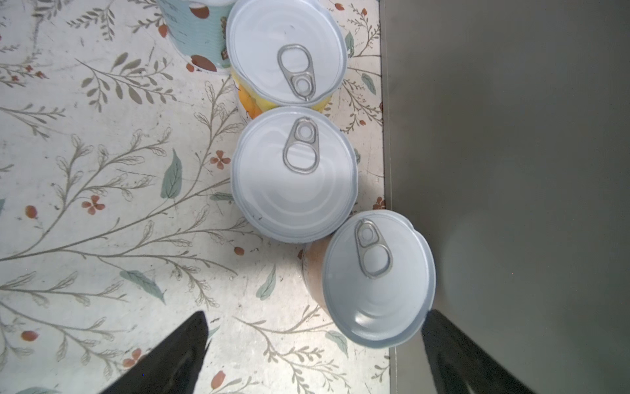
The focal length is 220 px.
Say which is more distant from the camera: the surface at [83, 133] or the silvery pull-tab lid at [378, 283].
the surface at [83, 133]
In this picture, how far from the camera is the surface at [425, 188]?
0.161 meters
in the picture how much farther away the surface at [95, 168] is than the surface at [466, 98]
0.024 meters
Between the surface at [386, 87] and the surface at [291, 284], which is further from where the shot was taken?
the surface at [386, 87]
